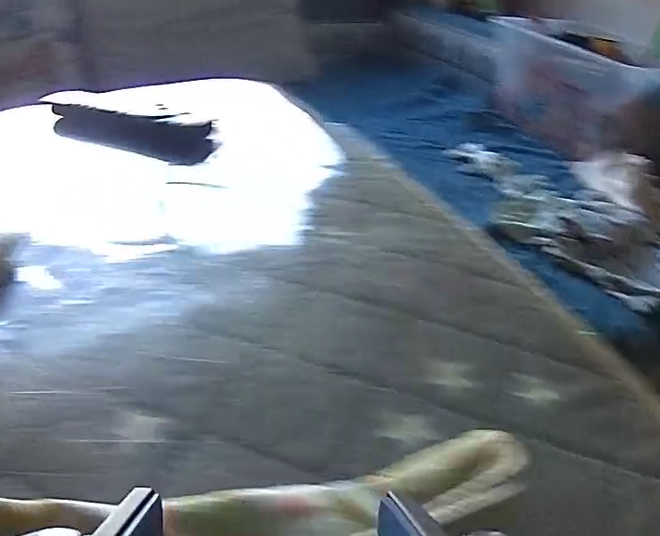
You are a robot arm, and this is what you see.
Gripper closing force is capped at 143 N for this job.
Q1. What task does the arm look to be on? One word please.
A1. Folding

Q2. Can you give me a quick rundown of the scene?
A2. The gripper is over a greyish quilted surface with pale star shapes, and a folded light-coloured cloth lies right in front of the jaws. Bright light washes out the upper left, where a dark elongated object sits. On the right there's a blue fabric area with a crumpled patterned cloth and a translucent bin, and the whole frame is a bit blurry.

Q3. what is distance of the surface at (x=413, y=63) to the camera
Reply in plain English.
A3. The surface at (x=413, y=63) sits about 6.3 feet away.

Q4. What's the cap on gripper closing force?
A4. The closing force is capped at 143 N.

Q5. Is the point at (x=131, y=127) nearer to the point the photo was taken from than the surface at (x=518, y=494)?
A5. no

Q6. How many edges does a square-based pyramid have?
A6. Eight edges

